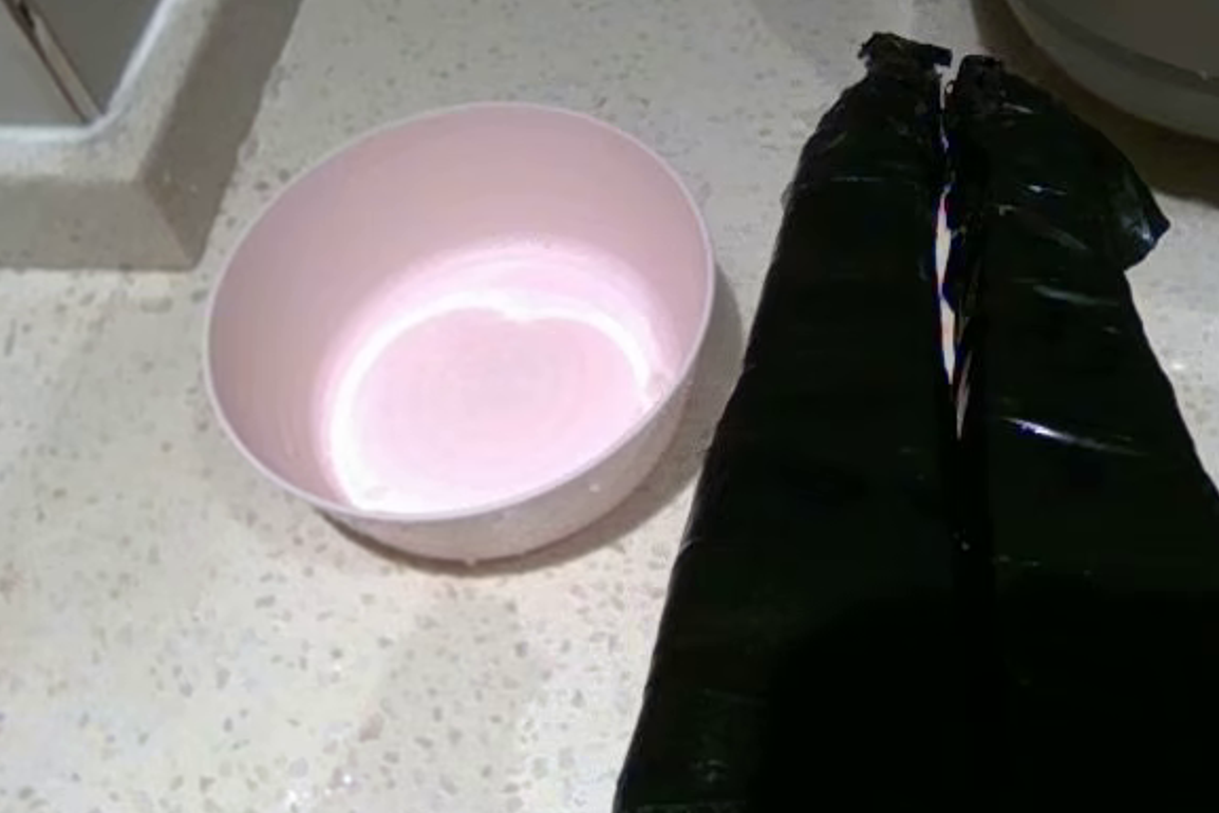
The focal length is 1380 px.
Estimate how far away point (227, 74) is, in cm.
39.9
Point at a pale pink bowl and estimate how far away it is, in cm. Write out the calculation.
Position in the image: (463, 296)
Edge pixels: (388, 543), (525, 105)
Apparent size = sqrt((525 - 388)^2 + (543 - 105)^2) = 459 px
True size ≈ 11.7 cm
Distance = focal length * true size / apparent size = 1380 * 11.7 / 459 = 35.2 cm
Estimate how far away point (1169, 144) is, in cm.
39.9
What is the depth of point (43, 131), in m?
0.359
